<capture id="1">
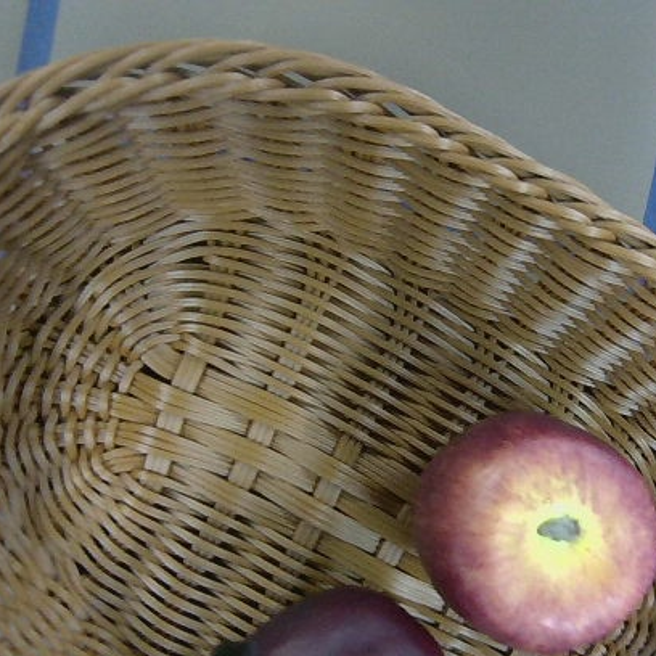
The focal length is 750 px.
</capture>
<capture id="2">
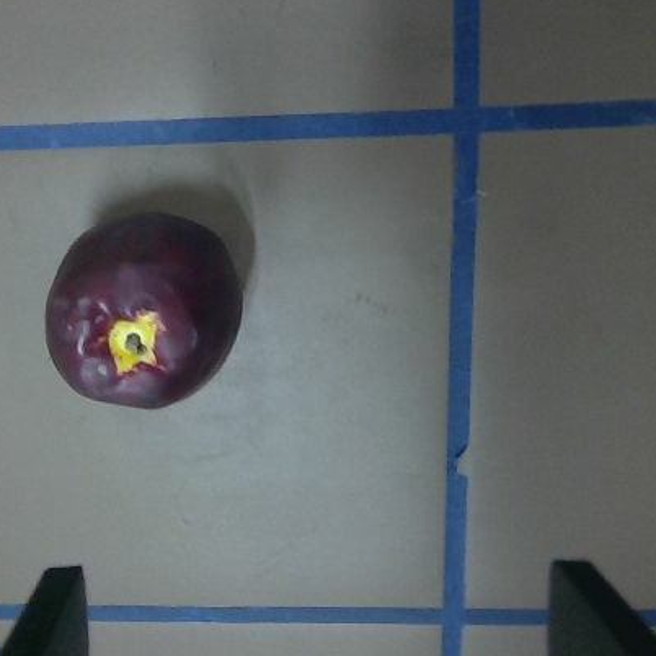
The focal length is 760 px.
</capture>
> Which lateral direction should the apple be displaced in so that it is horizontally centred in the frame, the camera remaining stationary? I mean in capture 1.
Left
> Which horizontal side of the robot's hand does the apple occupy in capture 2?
Left
